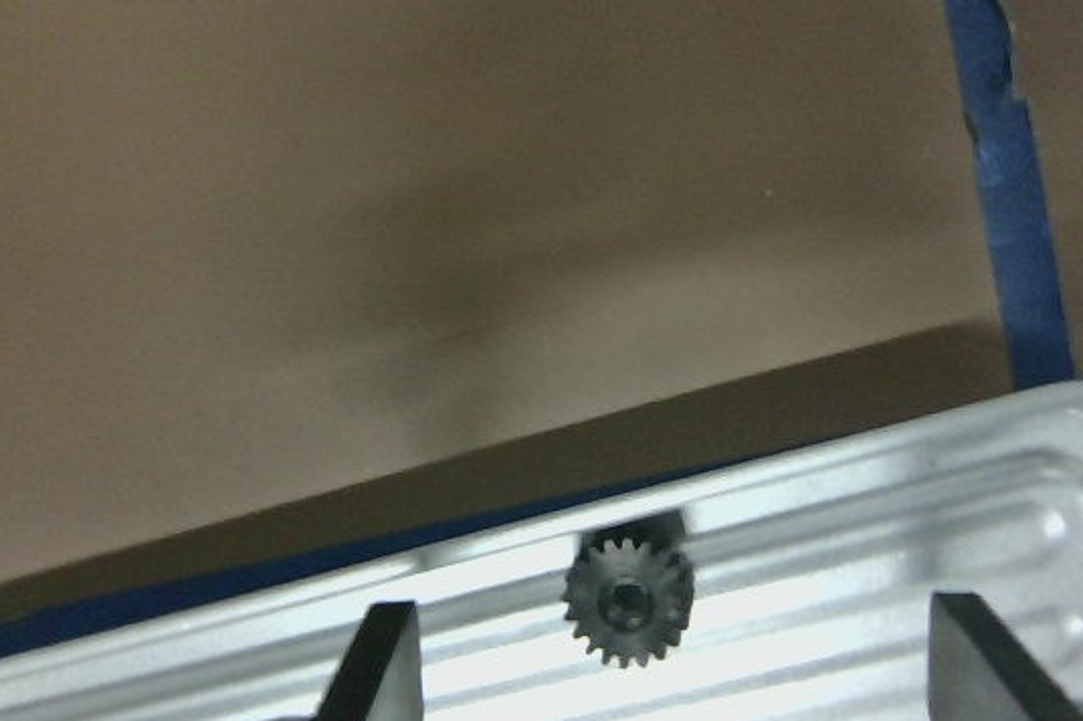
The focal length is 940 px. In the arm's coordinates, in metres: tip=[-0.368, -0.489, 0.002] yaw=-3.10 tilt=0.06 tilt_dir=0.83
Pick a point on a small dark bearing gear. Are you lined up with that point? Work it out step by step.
Small dark bearing gear: pixel (629, 588)
Spot straight below the gripper: (669, 629)
Gap right in the picture: about -0.007 m
Gap up in the picture: about 0.008 m
Picture right, in the arm's axes = (cos(yaw), sin(yaw)) = (cos(-3.10), sin(-3.10)) = (-0.999, -0.042)
Picture up, in the arm's axes = (-sin(yaw), cos(yaw)) = (0.042, -0.999)
Move = gap right * picture right + gap up * picture up = -0.007 * (-0.999, -0.042) + 0.008 * (0.042, -0.999) = (0.007, -0.008) m
New position = tip + move = (-0.368, -0.489) + (0.007, -0.008) = (-0.361, -0.497) m
Length of the move = sqrt(0.007^2 + (-0.008)^2) = 0.011 m
Lined up (within 0.02 m)? 0.011 < 0.02, so yes
